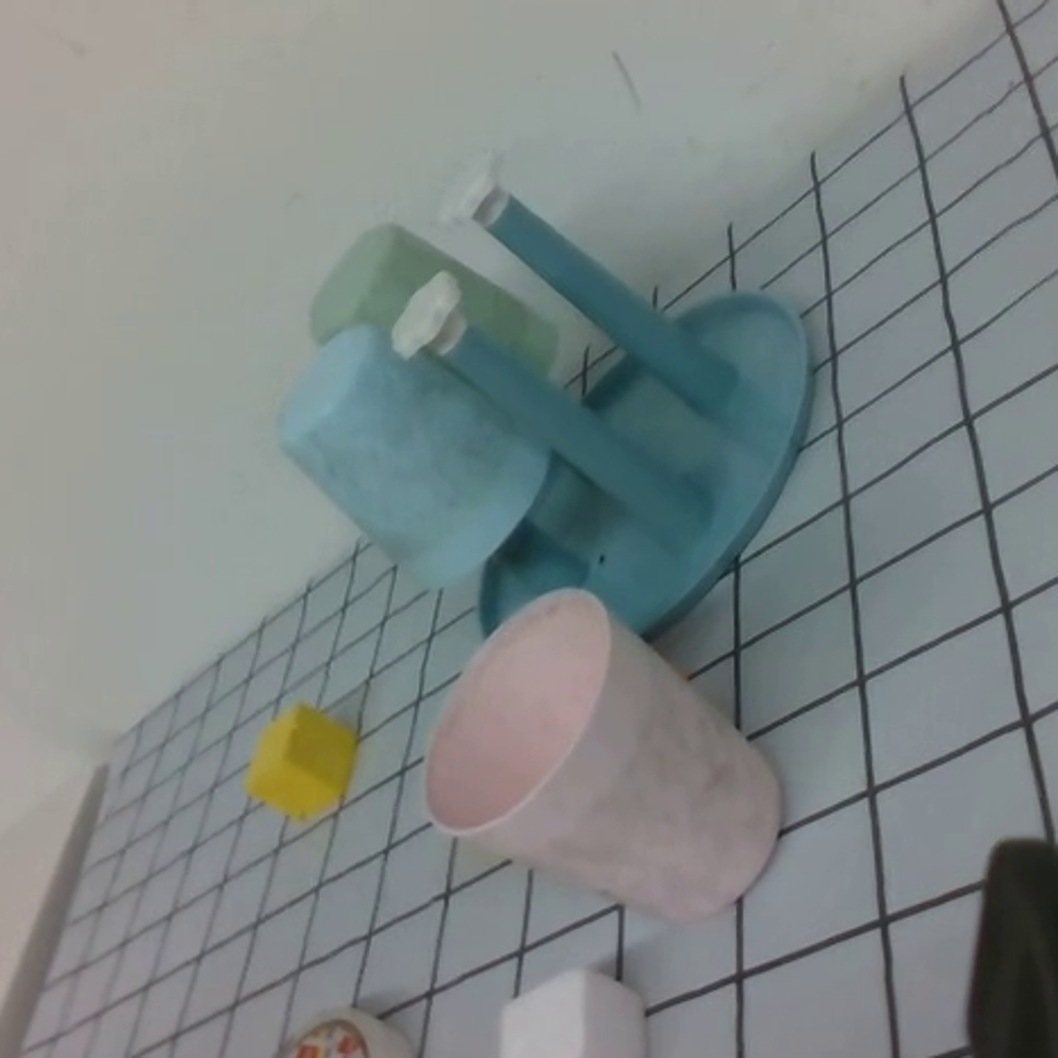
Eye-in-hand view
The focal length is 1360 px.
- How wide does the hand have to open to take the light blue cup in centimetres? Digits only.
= 6.7
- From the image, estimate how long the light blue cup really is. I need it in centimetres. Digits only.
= 9.9
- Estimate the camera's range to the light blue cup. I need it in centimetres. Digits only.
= 50.7
